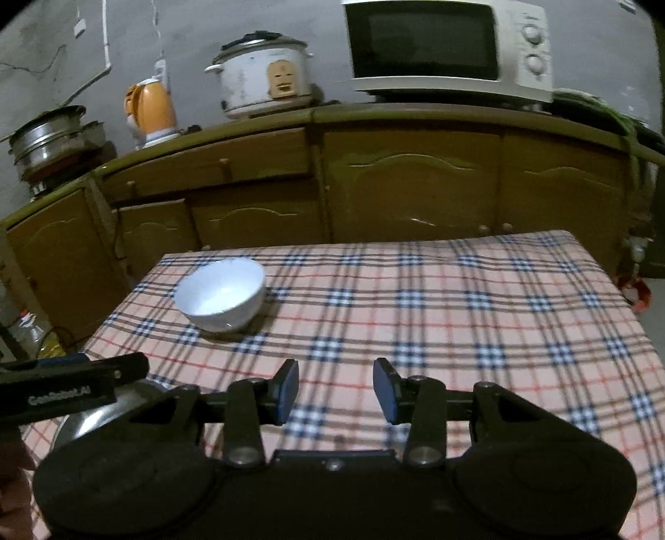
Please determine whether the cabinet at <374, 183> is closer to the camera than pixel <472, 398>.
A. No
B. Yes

A

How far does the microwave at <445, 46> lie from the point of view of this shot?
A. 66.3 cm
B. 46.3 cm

B

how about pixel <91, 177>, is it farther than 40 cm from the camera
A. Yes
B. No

A

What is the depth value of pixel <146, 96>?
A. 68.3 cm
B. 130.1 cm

A

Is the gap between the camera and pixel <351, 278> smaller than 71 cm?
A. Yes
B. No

A

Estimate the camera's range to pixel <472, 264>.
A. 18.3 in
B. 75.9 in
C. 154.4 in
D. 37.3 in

A

